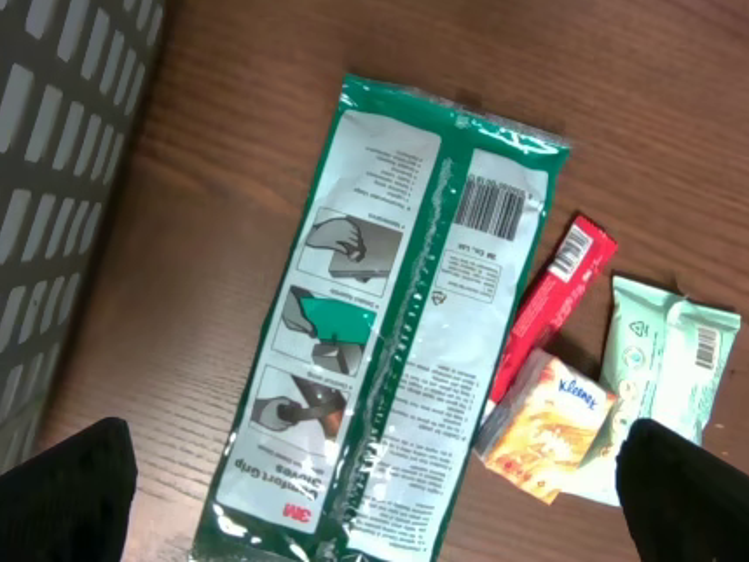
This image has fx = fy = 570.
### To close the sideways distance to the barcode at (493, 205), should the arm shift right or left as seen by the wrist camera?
right

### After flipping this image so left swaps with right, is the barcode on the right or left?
left

